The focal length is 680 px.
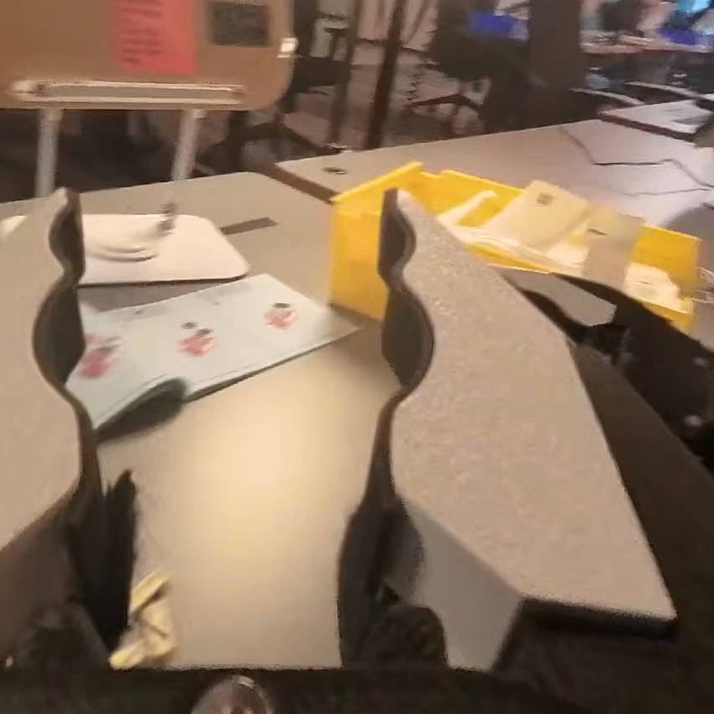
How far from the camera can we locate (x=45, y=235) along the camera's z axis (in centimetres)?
10.5

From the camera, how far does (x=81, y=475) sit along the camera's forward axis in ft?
0.234

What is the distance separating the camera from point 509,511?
0.252 feet

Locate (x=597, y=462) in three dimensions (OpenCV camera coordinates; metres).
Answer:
(0.025, 0.011, 0.084)

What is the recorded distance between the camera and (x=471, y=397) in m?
0.089

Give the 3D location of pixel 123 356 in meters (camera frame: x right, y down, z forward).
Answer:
(-0.166, -0.002, 0.452)

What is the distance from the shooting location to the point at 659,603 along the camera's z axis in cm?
7.2

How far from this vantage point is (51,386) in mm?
81

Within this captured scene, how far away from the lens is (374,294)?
0.618 meters

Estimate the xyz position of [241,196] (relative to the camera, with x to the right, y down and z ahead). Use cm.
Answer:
(-15.8, -21.3, 85.2)

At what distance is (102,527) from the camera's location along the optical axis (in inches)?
13.76

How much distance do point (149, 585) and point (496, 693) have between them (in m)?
0.306

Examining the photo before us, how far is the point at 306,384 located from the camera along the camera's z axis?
0.518 meters
